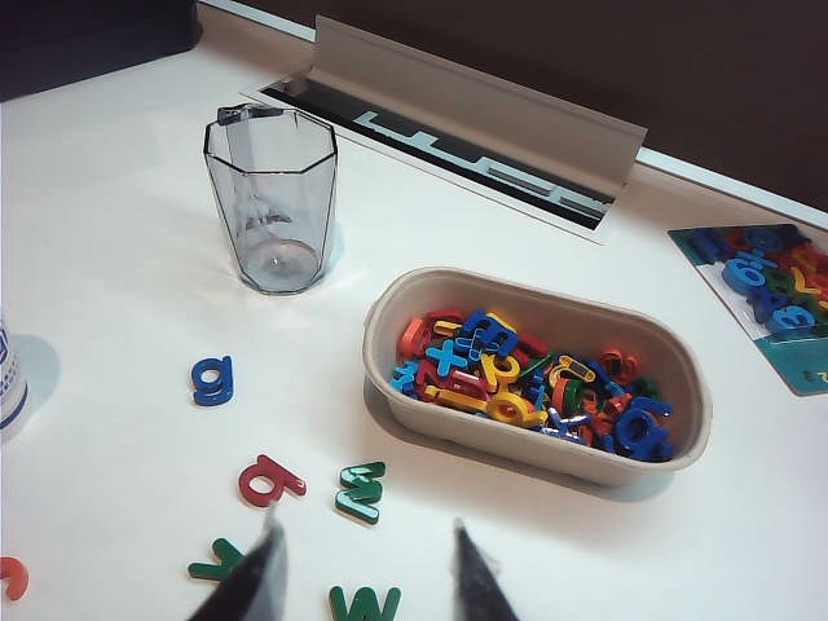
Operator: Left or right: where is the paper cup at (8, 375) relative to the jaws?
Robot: Left.
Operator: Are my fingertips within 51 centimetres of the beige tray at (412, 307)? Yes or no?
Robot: Yes.
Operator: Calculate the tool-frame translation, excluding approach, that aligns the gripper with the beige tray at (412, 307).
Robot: Left by 0.2 centimetres; down by 11.1 centimetres.
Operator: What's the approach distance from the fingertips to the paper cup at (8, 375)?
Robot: 16.9 centimetres.
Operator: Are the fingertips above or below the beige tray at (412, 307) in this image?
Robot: Below.
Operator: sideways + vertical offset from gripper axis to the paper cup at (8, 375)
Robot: Left by 20.2 centimetres; down by 10.2 centimetres.
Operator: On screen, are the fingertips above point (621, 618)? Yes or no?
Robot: Yes.
